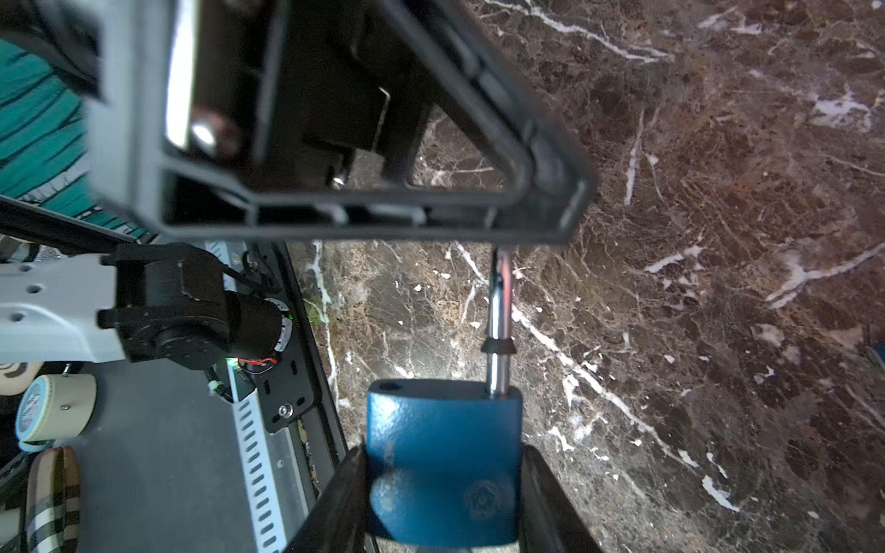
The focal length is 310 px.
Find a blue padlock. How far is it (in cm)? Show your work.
Position in the image: (444, 432)
Edge pixels: (368, 396), (522, 399)
Size in the image = sqrt((522 - 368)**2 + (399 - 396)**2) = 154 px
Actual size ~ 4.2 cm
Distance = focal length * actual size / size in the image = 310 * 4.2 / 154 = 8.5 cm
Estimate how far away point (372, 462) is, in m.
0.08
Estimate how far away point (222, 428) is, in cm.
36.0
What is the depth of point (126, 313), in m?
0.22
